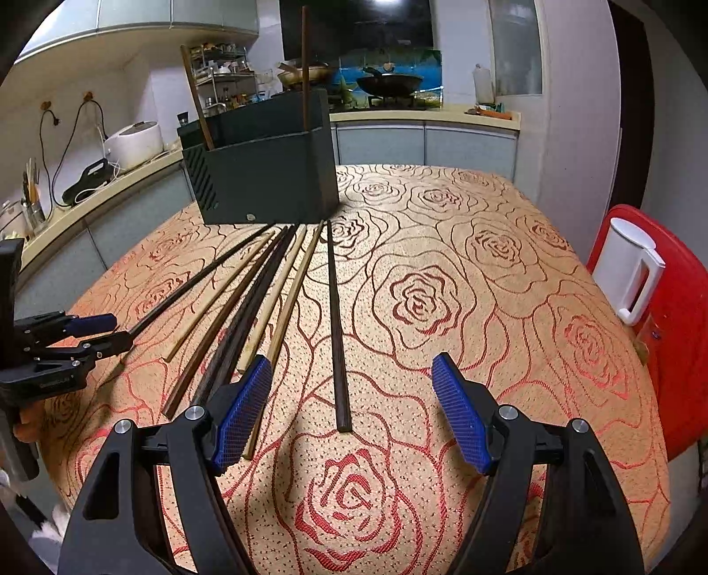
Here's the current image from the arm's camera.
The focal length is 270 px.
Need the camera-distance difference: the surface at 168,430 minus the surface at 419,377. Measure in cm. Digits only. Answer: -9.2
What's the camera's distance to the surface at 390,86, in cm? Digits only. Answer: 96.8
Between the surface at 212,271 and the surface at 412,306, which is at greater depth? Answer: surface at 212,271
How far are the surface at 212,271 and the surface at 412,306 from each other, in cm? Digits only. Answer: 20.6
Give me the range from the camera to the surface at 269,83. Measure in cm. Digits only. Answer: 132.5
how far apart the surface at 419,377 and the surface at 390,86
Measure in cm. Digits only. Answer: 127.0
